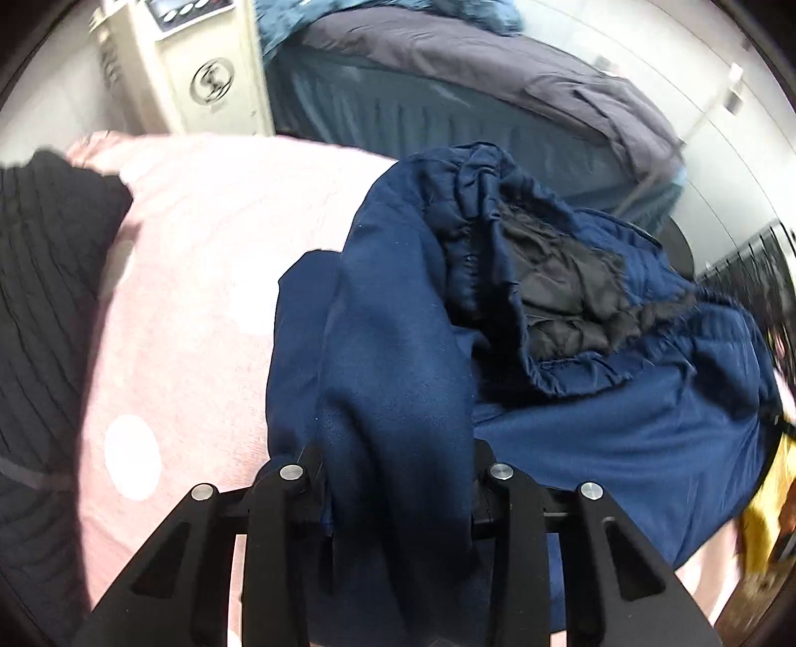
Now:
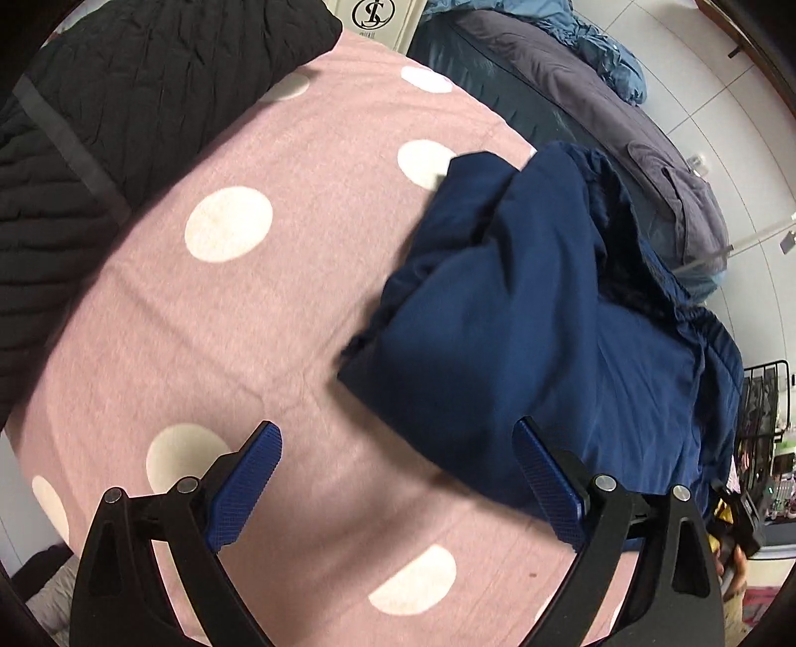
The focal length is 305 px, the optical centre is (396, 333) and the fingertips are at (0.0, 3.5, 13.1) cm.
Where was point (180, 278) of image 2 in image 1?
[128, 517]
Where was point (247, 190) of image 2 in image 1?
[128, 418]
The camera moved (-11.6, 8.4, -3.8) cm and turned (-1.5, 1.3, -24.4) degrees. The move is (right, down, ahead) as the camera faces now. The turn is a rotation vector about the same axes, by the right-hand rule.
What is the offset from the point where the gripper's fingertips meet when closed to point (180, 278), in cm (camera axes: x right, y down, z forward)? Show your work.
Match in image 1: (128, 517)
Lens distortion: too large to triangulate
Depth by eye ~ 17.5 cm
Right of the camera ~ -15.5 cm
Down from the camera ~ -3.9 cm
Offset = (right, down, depth) - fingertips = (-15.5, -3.9, 17.5) - (0.0, 3.5, 13.1) = (-15.5, -7.4, 4.4) cm
Between the fingers? no
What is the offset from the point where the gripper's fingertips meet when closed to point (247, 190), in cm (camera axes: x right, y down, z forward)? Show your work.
Match in image 1: (128, 418)
Lens distortion: too large to triangulate
Depth by eye ~ 20.6 cm
Right of the camera ~ -12.1 cm
Down from the camera ~ -11.6 cm
Offset = (right, down, depth) - fingertips = (-12.1, -11.6, 20.6) - (0.0, 3.5, 13.1) = (-12.1, -15.1, 7.5) cm
Between the fingers? no
